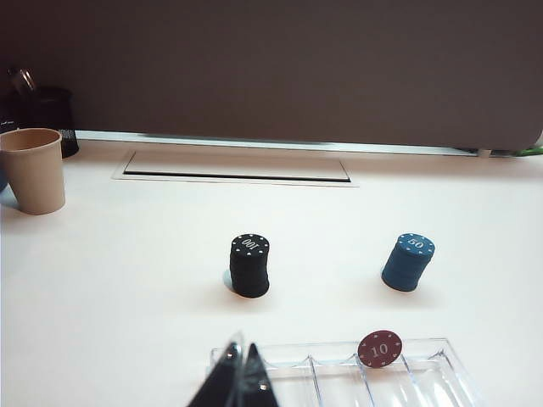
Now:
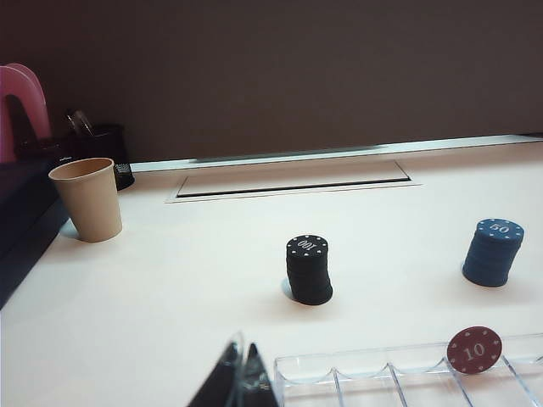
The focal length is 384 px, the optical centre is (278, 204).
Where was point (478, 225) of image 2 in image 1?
[399, 238]
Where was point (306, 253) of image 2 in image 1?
[249, 252]
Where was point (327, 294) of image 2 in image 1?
[264, 288]
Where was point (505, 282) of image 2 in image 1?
[414, 288]
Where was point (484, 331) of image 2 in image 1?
[390, 334]
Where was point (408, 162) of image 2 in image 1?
[350, 162]
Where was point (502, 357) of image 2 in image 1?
[401, 355]
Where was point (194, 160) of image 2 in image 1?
[143, 134]
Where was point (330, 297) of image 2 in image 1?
[266, 291]
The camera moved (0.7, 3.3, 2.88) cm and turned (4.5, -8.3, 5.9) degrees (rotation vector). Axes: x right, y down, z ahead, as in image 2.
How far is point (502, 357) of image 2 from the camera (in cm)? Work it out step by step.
Match in image 1: (401, 355)
Lens distortion: small
With the camera's turn undone = (401, 355) rotated by (-4.5, 8.3, -5.9) degrees = (490, 384)
Disparity in y = 384 − 357 = 27 px
Pixels from centre = 384 − 204 = 180 px
Depth = (focal length × move down − pixels from centre × move ahead) / disparity = (384 × 3.3 − 180 × 2.88) / 27 = (1267.2 − 518.4) / 27 = 748.8 / 27 = 27.7 cm
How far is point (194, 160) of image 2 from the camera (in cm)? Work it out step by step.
Match in image 1: (143, 134)
Lens distortion: small
With the camera's turn undone = (143, 134) rotated by (-4.5, 8.3, -5.9) degrees = (199, 178)
Disparity in y = 178 − 160 = 18 px
Pixels from centre = 178 − 204 = -26 px
Depth = (focal length × move down − pixels from centre × move ahead) / disparity = (384 × 3.3 − (-26) × 2.88) / 18 = (1267.2 − (-74.88)) / 18 = 1342.08 / 18 = 74.6 cm
